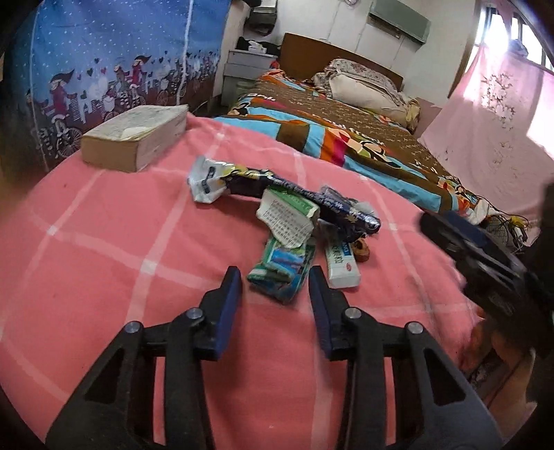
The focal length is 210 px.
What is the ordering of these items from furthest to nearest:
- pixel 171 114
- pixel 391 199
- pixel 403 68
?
pixel 403 68 > pixel 391 199 > pixel 171 114

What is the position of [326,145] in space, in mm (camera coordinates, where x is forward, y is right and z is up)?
(506, 135, 191)

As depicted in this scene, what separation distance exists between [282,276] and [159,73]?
97.3 cm

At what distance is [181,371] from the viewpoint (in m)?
0.047

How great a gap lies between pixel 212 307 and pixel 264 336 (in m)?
0.040

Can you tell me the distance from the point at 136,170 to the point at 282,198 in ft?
0.472

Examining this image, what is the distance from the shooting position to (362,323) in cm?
6.8

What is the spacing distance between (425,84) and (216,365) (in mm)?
2544

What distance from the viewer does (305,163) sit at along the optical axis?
0.834 ft

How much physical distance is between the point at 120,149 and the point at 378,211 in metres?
0.281

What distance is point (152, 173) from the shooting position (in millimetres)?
172

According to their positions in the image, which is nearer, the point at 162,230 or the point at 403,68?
the point at 162,230

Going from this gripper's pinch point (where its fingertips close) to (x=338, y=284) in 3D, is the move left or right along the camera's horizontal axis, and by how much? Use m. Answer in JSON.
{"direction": "right", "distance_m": 0.045}

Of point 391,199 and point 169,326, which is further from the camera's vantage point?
point 391,199

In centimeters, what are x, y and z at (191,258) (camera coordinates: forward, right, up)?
(12.4, -5.1, -2.3)

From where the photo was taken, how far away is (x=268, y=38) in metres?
1.667

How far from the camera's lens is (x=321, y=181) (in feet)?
0.765

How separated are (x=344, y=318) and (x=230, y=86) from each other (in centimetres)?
210.4

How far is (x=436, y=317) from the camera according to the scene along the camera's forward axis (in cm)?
13.0

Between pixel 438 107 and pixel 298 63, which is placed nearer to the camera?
pixel 438 107

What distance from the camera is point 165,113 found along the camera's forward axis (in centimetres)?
21.7

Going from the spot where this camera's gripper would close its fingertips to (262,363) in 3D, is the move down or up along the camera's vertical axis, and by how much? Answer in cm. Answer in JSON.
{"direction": "down", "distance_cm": 3.9}

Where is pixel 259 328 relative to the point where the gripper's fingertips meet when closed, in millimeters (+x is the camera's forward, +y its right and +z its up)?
(-26, -7, -24)

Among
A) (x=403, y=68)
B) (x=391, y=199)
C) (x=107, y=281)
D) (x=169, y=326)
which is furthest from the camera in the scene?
(x=403, y=68)

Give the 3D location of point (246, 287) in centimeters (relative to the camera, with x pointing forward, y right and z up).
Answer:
(11.9, -1.6, -3.9)

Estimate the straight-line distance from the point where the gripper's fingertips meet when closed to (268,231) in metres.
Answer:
0.038

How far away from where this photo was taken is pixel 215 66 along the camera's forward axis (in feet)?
4.025
